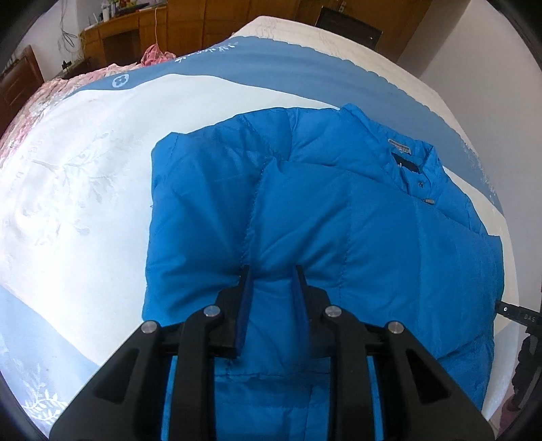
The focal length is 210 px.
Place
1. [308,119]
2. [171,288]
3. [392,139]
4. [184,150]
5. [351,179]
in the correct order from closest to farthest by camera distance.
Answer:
[171,288] < [184,150] < [351,179] < [308,119] < [392,139]

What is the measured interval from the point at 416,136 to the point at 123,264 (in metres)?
0.450

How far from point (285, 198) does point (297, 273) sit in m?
0.050

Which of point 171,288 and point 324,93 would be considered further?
point 324,93

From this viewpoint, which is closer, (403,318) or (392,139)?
(403,318)

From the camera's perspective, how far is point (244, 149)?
156 mm

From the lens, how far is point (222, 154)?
0.130 m

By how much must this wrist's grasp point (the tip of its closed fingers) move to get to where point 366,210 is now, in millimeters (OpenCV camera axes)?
(68, -46, 8)

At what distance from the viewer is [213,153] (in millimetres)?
127

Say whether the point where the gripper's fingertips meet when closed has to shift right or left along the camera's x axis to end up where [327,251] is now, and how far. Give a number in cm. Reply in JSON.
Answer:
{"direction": "right", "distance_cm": 3.5}

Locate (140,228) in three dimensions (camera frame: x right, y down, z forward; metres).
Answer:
(-0.099, 0.002, 0.134)

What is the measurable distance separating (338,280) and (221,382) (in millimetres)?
92

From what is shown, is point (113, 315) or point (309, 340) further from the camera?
point (113, 315)

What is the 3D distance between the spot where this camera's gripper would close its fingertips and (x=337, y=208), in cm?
6.5

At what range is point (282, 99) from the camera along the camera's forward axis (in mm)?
226

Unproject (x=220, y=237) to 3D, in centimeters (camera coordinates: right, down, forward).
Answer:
(-2.9, 0.6, 11.3)

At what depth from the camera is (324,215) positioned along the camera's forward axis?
133 mm

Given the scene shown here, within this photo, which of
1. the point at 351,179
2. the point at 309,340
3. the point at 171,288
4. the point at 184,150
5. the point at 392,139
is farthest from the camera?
the point at 392,139

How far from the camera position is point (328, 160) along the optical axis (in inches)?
7.19

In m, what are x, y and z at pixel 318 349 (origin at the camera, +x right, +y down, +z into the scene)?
(0.016, 0.044, 0.063)

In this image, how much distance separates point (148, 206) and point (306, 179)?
0.122m

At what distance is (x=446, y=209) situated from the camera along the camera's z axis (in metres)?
0.209

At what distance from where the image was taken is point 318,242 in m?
0.127

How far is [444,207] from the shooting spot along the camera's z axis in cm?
21.0

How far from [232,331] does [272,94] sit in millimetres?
261

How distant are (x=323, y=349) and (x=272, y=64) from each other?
0.377 m

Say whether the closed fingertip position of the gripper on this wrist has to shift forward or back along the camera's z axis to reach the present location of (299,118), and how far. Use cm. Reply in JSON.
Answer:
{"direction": "forward", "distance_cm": 5.9}
